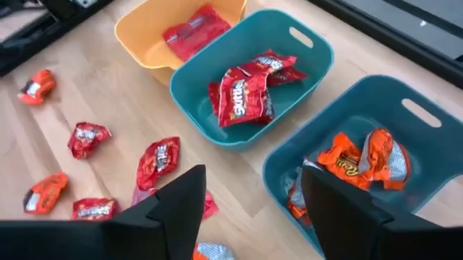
- If this photo were cut into a left photo and a right photo, which one, left or right, would the yellow bin near [158, 14] mostly fit into?
- left
- To tow the yellow bin near [158, 14] further from the centre of the photo, which side of it should the rope be tied to, right or left?
- left
